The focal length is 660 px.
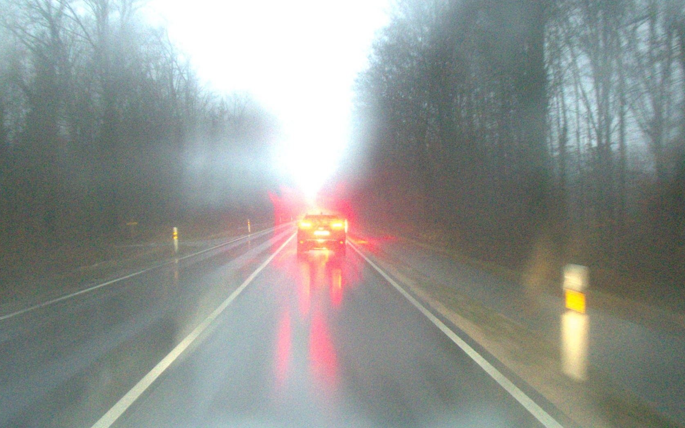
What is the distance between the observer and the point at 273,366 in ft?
22.0

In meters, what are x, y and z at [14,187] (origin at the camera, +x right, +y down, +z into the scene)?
(-11.22, -0.85, 22.34)

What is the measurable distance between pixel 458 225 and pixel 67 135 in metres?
21.4

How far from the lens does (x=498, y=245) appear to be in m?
34.3

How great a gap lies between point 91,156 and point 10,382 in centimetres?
2700

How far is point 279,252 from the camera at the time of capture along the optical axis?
73.1ft

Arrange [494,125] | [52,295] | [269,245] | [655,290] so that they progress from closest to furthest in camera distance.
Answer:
[52,295] → [655,290] → [269,245] → [494,125]

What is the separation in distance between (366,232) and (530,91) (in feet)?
23.7

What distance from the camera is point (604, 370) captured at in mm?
6948

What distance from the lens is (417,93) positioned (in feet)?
72.8

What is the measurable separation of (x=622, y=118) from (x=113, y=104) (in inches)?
984

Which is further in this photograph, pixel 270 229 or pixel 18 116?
pixel 18 116

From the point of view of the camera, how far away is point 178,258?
1068 inches

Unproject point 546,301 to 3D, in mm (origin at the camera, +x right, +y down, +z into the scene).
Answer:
(2018, 830, 6543)

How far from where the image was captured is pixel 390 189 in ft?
247

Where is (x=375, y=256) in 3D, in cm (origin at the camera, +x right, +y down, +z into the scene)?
(126, 153, 2489)

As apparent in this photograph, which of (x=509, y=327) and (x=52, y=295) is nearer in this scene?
(x=509, y=327)

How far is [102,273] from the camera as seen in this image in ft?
58.4

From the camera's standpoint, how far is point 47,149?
2984 centimetres

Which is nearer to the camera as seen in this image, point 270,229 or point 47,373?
point 47,373

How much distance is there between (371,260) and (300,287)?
257 centimetres

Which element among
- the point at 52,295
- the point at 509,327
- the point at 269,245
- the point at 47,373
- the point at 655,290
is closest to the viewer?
the point at 47,373

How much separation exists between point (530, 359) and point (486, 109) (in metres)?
28.9
